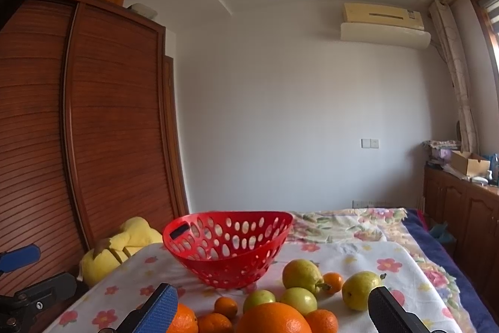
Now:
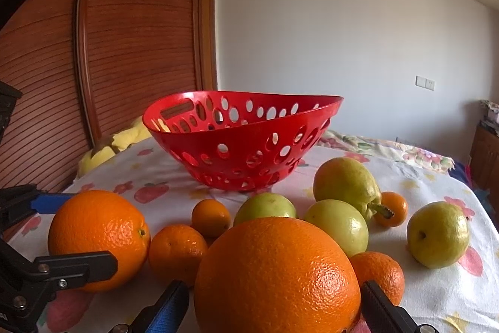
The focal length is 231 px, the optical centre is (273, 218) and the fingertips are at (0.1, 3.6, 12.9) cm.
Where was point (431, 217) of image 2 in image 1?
[352, 283]
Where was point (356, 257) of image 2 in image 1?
[309, 314]
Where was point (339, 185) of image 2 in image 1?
[296, 277]
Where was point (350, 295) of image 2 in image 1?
[304, 328]
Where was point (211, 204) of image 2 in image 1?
[225, 300]
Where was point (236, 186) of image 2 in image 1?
[234, 286]
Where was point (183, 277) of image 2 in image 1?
out of view
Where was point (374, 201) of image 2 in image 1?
[319, 282]
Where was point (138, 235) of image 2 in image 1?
[194, 321]
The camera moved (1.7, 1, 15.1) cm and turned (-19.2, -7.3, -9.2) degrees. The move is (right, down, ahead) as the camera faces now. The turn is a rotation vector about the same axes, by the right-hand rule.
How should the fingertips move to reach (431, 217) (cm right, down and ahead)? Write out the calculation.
In image 1: (352, 283)
Lens distortion: too large to triangulate
Depth by eye ≈ 15.2 cm
Right of the camera ≈ 12.6 cm
Down from the camera ≈ -0.1 cm
Offset = (right, down, depth) - fingertips = (12.6, -0.1, 15.2) - (0.1, 3.6, 12.9) = (12.5, -3.7, 2.3) cm
Is that point where the fingertips would close? no
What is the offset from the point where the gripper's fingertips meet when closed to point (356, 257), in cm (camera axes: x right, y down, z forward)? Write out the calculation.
In image 1: (309, 314)
Lens distortion: too large to triangulate
Depth by eye ≈ 13.2 cm
Right of the camera ≈ 5.1 cm
Down from the camera ≈ 2.4 cm
Offset = (right, down, depth) - fingertips = (5.1, 2.4, 13.2) - (0.1, 3.6, 12.9) = (5.0, -1.2, 0.3) cm
Is that point where the fingertips would close? maybe
